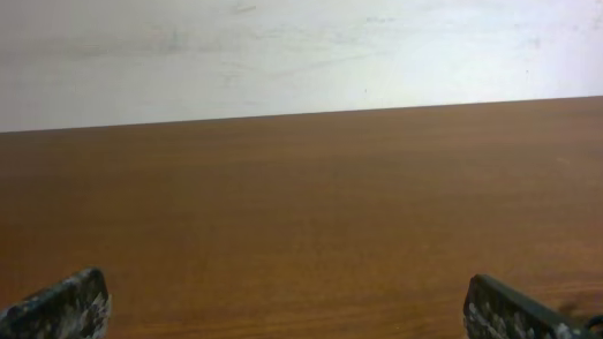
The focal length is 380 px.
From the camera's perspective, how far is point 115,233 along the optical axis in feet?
1.256

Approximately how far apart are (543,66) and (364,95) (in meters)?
0.295

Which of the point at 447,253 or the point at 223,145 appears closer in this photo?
the point at 447,253

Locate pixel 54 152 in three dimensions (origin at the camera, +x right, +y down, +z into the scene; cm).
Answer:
(-36.6, -2.5, 54.2)

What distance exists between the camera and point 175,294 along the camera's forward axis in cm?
31.3

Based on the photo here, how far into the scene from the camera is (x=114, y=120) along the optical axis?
24.18 inches

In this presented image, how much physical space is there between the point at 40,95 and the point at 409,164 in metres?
0.576

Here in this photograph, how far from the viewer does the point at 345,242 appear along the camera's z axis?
0.361 metres

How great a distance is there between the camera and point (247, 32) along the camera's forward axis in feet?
1.822

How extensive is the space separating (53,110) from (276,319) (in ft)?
1.767

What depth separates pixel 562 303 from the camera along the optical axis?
0.963 feet

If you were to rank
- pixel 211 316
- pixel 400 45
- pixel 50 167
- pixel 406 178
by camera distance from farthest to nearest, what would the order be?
1. pixel 400 45
2. pixel 50 167
3. pixel 406 178
4. pixel 211 316

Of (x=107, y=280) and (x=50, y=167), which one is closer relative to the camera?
(x=107, y=280)

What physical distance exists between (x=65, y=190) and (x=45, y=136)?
19.9cm

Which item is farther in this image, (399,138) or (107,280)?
(399,138)

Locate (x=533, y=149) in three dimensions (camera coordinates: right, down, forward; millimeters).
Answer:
(307, -27, 498)

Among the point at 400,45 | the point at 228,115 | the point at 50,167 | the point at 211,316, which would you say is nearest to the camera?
the point at 211,316

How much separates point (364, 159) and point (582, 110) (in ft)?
1.267

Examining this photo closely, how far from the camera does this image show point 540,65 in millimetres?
608

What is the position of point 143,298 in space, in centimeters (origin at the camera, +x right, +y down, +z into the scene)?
(-13.2, 10.8, 31.2)

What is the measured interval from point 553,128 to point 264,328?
50.5 cm

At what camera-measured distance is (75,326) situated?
3.15 inches

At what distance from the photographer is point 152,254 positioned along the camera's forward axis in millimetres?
356
